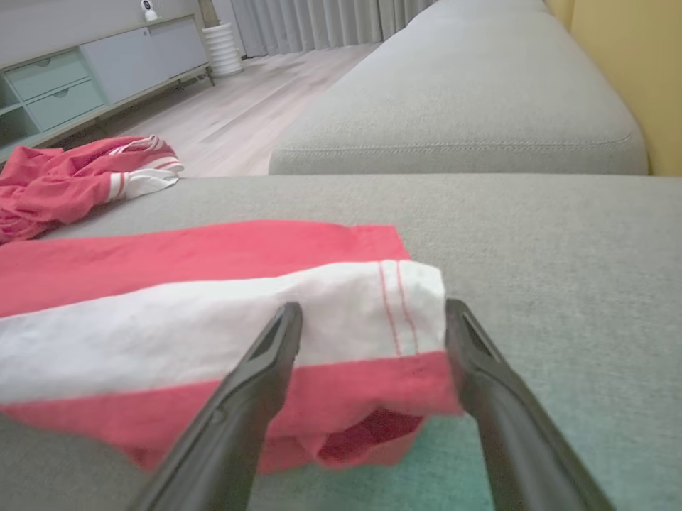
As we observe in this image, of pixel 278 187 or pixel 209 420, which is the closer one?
pixel 209 420

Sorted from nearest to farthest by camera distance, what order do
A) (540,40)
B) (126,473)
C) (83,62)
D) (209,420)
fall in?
(209,420), (126,473), (540,40), (83,62)

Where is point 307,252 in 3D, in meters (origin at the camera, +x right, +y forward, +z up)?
(-0.015, 0.159, 0.001)

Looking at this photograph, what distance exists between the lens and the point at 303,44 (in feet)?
11.982

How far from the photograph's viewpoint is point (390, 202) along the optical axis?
294 millimetres

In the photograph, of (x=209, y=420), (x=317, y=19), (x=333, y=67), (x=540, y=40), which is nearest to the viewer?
(x=209, y=420)

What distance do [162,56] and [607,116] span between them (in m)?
2.870

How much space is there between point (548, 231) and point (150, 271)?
0.232 m

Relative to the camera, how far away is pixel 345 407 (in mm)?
106

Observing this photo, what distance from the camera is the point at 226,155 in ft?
5.360

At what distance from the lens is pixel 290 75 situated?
9.231 ft

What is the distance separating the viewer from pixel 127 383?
0.380 ft

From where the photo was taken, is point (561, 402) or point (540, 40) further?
point (540, 40)

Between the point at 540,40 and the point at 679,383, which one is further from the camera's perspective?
the point at 540,40

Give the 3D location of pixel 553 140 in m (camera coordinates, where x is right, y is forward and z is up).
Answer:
(0.271, 0.436, 0.148)

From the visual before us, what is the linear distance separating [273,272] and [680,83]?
0.540 meters

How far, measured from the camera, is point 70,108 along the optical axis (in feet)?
6.652

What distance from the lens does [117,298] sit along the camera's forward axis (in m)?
0.130

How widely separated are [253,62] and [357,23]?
3.483 ft

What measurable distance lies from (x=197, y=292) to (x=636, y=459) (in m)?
0.167

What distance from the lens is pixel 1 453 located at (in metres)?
0.176

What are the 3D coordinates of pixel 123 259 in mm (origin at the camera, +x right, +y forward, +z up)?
(-109, 182, -2)

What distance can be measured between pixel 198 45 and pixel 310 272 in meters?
3.350
